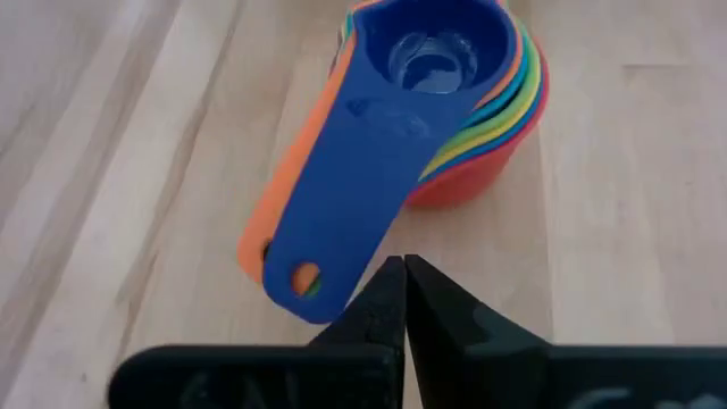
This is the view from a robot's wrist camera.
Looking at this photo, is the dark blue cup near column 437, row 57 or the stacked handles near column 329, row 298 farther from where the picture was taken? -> the dark blue cup
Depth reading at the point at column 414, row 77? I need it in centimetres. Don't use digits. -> fourteen centimetres
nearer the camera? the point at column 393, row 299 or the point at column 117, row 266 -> the point at column 393, row 299
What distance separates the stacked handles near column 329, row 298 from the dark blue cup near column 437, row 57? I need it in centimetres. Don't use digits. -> ten centimetres
